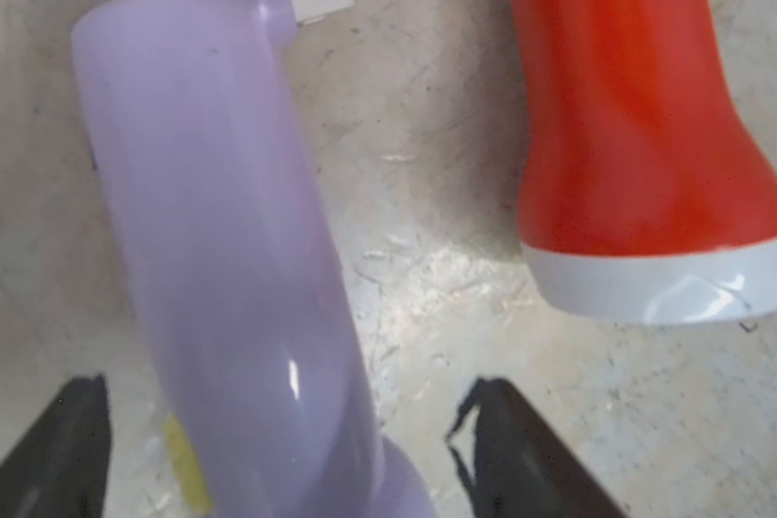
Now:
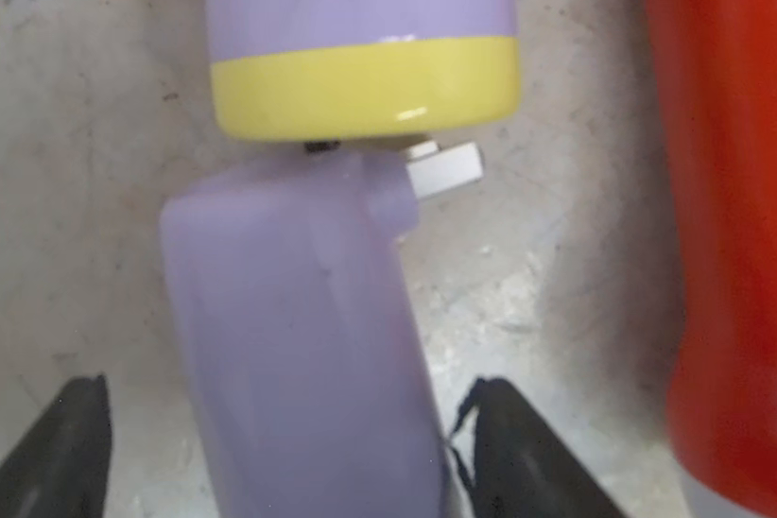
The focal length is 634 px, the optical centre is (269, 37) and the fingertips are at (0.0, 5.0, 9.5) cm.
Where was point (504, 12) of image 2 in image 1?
out of view
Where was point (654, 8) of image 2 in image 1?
out of view
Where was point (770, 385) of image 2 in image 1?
[587, 158]
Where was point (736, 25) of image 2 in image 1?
out of view
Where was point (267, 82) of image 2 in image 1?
out of view
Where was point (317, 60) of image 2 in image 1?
out of view
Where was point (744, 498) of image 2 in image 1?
[570, 246]
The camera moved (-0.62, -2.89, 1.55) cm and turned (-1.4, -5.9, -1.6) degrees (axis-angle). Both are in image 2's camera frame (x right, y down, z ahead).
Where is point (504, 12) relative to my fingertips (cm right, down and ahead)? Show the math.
Same point in image 1: out of view, so can't triangulate
Depth by eye ~ 8.3 cm
Right of the camera = (x - centre x) * depth / focal length = (504 - 269) * 8.3 / 634 = 3.1 cm
Down from the camera = (y - centre y) * depth / focal length = (12 - 37) * 8.3 / 634 = -0.3 cm
From the fingertips = (right, down, depth) - fingertips = (3.1, -0.3, 8.3) - (0.0, 5.0, 9.5) = (3.1, -5.3, -1.2) cm
Between the fingers? no
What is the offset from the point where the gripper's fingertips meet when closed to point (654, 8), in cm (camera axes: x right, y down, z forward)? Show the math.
Same point in image 1: out of view, so can't triangulate
Depth by eye ~ 10.8 cm
Right of the camera = (x - centre x) * depth / focal length = (654 - 269) * 10.8 / 634 = 6.6 cm
Down from the camera = (y - centre y) * depth / focal length = (8 - 37) * 10.8 / 634 = -0.5 cm
From the fingertips = (right, down, depth) - fingertips = (6.6, -0.5, 10.8) - (0.0, 5.0, 9.5) = (6.6, -5.5, 1.3) cm
Between the fingers? no
